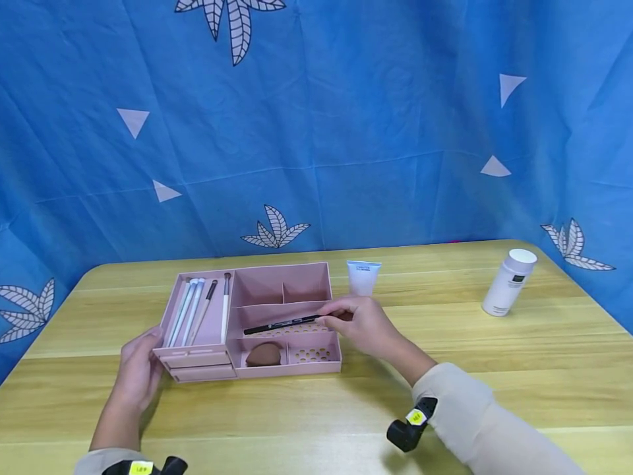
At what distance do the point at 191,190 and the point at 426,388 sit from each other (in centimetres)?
51.6

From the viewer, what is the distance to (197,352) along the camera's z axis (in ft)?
1.386

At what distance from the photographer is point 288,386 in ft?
1.559

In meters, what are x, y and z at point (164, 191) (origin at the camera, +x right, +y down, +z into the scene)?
(-0.293, -0.097, 0.590)

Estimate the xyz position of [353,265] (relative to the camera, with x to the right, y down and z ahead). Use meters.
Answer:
(0.059, 0.051, 0.537)

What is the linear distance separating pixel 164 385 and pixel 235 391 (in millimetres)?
115

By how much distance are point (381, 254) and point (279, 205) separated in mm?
256

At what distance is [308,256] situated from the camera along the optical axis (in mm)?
734

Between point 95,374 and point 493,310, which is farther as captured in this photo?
point 493,310

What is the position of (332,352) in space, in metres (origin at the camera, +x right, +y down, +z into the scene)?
(0.025, 0.205, 0.522)

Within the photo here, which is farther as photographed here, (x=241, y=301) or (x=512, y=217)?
(x=512, y=217)

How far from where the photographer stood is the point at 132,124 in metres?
0.505

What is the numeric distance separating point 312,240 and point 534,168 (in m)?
0.431

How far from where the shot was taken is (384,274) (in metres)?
0.670

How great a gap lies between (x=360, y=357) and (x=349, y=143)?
1.308ft

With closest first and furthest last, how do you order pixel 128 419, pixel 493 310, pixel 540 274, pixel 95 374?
pixel 128 419
pixel 95 374
pixel 493 310
pixel 540 274

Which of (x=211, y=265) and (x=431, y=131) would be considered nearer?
(x=431, y=131)

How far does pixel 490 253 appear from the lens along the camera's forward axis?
0.726 m

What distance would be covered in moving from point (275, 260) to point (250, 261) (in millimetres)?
58

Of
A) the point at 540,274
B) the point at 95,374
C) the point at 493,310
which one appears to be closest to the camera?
the point at 95,374

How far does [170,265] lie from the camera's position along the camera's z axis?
2.311 ft

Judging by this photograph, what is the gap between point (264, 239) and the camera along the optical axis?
702mm

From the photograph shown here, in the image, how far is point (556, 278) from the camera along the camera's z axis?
654 mm
